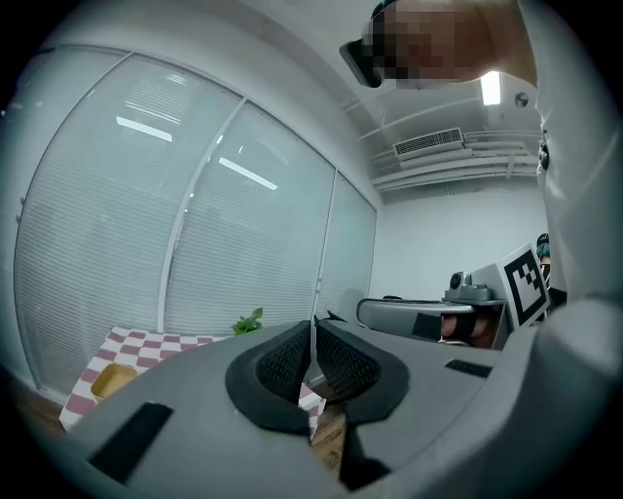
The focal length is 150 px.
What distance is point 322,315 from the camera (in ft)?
4.188

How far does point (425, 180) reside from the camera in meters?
1.683

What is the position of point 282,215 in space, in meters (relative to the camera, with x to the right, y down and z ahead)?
(-0.219, -0.241, 1.057)

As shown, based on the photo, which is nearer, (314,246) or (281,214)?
(281,214)

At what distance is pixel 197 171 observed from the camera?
2.108 feet

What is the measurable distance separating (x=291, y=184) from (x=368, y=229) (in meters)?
1.295

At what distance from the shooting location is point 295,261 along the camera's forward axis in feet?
3.675

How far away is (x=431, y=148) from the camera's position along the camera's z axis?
149.0cm

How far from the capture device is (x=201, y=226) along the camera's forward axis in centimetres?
69.4

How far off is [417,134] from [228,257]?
291.5 cm

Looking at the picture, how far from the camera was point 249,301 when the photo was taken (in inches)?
33.95

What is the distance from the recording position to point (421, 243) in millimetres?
1743

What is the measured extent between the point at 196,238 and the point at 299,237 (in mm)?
712

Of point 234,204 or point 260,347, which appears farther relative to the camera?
point 234,204

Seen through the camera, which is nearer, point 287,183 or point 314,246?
point 287,183

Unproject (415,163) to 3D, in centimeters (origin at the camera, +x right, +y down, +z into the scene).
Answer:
(150.0, -124.8, 171.2)

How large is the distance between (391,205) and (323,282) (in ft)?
5.869

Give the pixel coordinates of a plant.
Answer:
[247, 322]
